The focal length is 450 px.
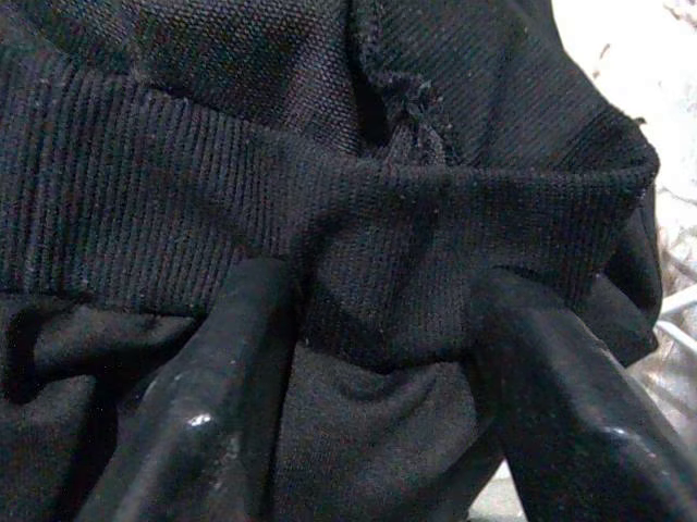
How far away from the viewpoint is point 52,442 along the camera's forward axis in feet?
0.283

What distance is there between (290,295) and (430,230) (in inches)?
1.28

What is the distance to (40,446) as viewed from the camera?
86 millimetres

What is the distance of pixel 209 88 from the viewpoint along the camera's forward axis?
0.307 feet

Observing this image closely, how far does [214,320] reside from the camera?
0.072 meters

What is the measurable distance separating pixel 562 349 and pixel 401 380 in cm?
4.2

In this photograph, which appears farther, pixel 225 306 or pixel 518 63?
pixel 518 63

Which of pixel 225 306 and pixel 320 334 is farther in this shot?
pixel 320 334

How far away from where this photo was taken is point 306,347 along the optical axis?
10.1 centimetres

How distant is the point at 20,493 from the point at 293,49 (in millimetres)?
101

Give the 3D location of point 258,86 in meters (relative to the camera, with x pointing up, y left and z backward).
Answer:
(0.037, 0.020, -0.094)

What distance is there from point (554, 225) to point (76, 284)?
0.333 feet

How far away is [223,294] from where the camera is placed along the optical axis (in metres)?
0.083

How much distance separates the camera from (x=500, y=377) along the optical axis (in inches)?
3.17

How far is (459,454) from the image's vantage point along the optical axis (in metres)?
0.099

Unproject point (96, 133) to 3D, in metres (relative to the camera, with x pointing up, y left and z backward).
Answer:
(0.025, 0.050, -0.087)

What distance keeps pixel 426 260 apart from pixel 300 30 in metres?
0.053

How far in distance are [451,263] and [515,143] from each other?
31 mm

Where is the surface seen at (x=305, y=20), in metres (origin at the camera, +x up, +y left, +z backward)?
(0.047, 0.009, -0.087)

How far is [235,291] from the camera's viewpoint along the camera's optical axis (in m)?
0.083
